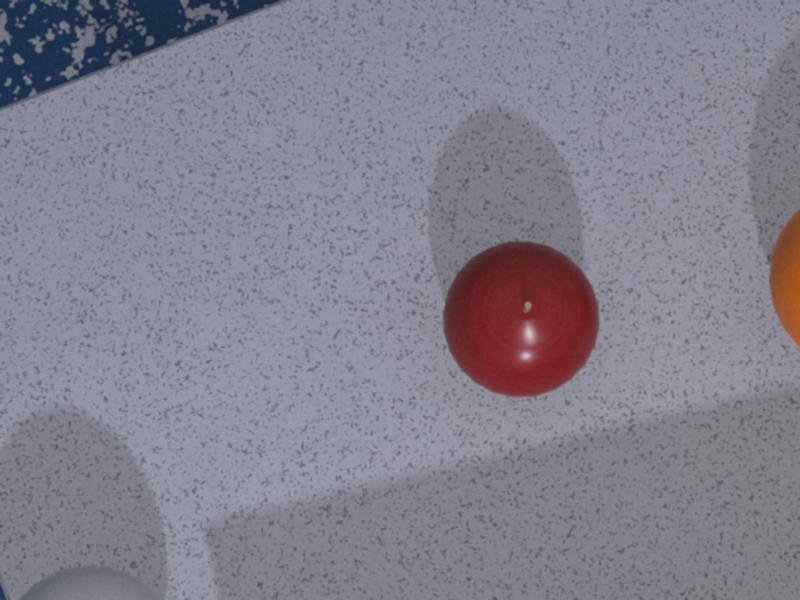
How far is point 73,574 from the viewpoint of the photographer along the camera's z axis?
0.626m

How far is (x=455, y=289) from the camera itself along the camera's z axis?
647 millimetres

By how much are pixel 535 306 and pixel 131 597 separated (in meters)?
0.186

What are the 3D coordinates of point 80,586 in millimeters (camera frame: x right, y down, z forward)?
(-118, 106, 618)

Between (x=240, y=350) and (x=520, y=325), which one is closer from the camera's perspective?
(x=520, y=325)

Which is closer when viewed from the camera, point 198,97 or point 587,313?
point 587,313

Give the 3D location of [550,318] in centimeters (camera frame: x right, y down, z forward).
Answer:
(5.7, 0.7, 63.1)

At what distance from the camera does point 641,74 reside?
0.702 metres

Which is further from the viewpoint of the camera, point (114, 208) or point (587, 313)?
point (114, 208)

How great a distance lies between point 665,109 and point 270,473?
0.223 meters

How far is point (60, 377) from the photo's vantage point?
684mm

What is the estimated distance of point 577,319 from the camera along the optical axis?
636 millimetres

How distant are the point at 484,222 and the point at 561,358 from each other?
0.273 ft

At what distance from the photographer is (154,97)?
2.301 ft

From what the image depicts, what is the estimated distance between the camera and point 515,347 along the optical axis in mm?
631

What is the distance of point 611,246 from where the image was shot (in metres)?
0.692

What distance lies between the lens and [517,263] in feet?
2.093

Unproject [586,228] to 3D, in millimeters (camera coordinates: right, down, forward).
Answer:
(77, -30, 693)

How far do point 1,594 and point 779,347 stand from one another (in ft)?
3.054

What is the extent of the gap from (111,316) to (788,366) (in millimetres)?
279

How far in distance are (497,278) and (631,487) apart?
11.0 centimetres
